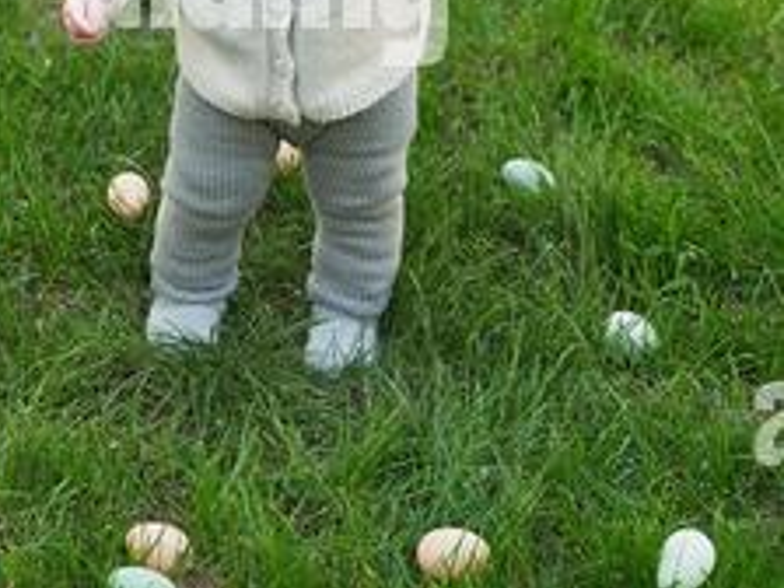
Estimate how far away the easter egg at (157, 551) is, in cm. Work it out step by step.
Endpoints: (124, 547), (190, 547)
True size ~ 8.0 cm
Size in pixels = 190 - 124 = 66 px
Focal length ~ 1970 px
Depth = focal length * true size / size in pixels = 1970 * 8.0 / 66 = 238.8 cm
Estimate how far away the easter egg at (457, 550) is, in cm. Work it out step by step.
Endpoints: (415, 552), (490, 552)
True size ~ 9.1 cm
Size in pixels = 490 - 415 = 75 px
Depth = focal length * true size / size in pixels = 1970 * 9.1 / 75 = 239.0 cm
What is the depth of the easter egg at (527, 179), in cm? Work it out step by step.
Endpoints: (501, 168), (555, 185)
True size ~ 8.8 cm
Size in pixels = sqrt((555 - 501)**2 + (185 - 168)**2) = 57 px
Depth = focal length * true size / size in pixels = 1970 * 8.8 / 57 = 304.1 cm
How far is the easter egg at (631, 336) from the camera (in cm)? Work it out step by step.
Endpoints: (604, 334), (658, 335)
True size ~ 7.6 cm
Size in pixels = sqrt((658 - 604)**2 + (335 - 334)**2) = 54 px
Depth = focal length * true size / size in pixels = 1970 * 7.6 / 54 = 277.3 cm
